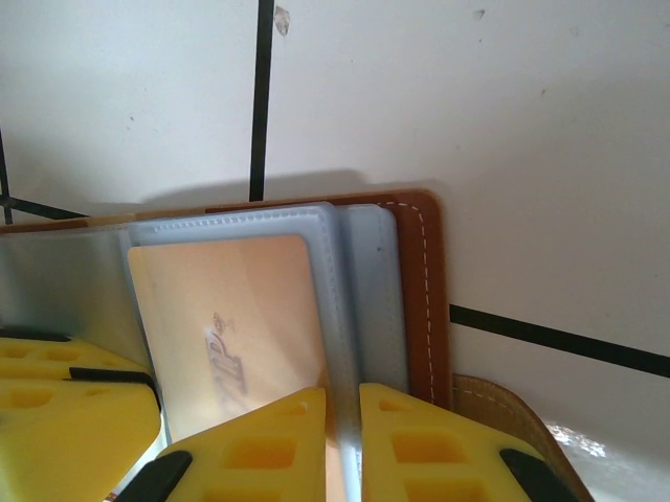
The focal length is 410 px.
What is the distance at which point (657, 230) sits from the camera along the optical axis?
7.0 centimetres

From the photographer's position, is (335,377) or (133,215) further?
(133,215)

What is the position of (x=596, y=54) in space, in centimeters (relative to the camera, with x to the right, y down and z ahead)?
(4.3, -3.3, 6.8)

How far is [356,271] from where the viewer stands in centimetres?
8.8

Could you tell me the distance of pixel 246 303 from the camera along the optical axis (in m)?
0.096

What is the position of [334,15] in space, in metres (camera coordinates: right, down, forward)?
(0.000, -0.049, 0.083)

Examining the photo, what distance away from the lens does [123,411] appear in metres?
0.104

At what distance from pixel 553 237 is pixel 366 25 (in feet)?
0.179

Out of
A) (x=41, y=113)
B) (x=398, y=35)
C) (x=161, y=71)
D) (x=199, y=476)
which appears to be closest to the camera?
(x=199, y=476)

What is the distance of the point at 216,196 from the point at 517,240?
71 millimetres

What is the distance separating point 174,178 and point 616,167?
0.099 metres

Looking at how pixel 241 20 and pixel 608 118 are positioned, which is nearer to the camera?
pixel 608 118

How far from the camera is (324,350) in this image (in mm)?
90

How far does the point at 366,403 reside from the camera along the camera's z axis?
0.079m

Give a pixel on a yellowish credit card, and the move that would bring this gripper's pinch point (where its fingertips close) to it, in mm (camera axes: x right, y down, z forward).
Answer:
(225, 324), offset (-29, -17, 8)

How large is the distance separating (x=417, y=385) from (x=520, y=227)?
4.0cm

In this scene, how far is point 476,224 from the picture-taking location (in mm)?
82

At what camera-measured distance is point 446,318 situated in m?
0.087
